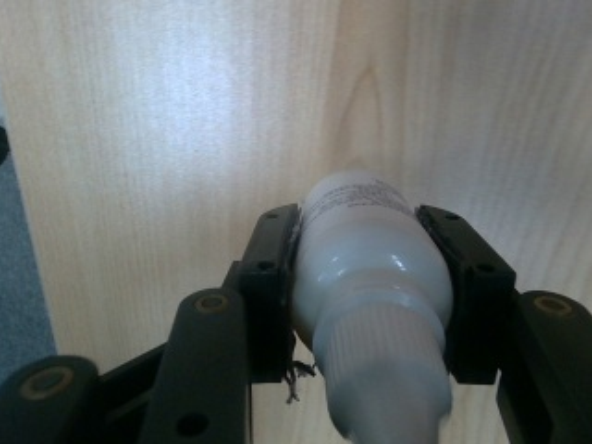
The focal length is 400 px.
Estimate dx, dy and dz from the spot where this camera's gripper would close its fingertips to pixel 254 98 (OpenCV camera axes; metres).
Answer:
(-0.029, -0.051, 0.027)

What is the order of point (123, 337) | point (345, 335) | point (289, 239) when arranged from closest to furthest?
point (345, 335), point (289, 239), point (123, 337)

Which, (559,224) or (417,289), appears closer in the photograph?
(417,289)

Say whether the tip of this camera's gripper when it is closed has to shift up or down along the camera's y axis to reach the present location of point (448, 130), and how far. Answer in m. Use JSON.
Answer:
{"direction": "up", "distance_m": 0.041}

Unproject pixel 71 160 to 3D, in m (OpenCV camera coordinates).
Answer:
(-0.082, -0.023, 0.150)

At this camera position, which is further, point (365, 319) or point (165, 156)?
point (165, 156)

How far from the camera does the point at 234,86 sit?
0.14 metres

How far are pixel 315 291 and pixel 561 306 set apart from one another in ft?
0.15

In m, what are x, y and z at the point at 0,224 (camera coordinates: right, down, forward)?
(-0.593, 0.006, 0.835)

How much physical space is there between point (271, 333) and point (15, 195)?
2.983ft

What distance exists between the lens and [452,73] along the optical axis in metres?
0.13

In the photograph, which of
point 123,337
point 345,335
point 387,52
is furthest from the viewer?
point 123,337

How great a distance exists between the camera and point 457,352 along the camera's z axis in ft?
0.26

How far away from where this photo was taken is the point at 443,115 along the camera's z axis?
0.14 meters

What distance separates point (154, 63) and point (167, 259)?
7.4 cm

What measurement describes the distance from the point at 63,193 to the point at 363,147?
0.373 feet

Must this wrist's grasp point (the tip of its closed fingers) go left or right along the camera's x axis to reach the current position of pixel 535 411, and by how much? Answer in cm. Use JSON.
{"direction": "right", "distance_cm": 2.4}

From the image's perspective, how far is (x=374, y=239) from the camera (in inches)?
3.03

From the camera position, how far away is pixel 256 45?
132mm

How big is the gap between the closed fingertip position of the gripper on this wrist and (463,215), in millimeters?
64

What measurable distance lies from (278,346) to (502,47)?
11.8 cm

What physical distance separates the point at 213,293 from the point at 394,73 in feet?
0.32

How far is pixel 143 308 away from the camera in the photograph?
0.17 metres

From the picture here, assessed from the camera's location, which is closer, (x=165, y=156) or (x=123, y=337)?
(x=165, y=156)

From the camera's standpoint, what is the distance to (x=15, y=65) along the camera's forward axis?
0.14 metres

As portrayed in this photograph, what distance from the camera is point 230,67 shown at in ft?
0.44

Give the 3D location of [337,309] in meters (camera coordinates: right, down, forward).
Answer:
(0.007, 0.015, 0.070)
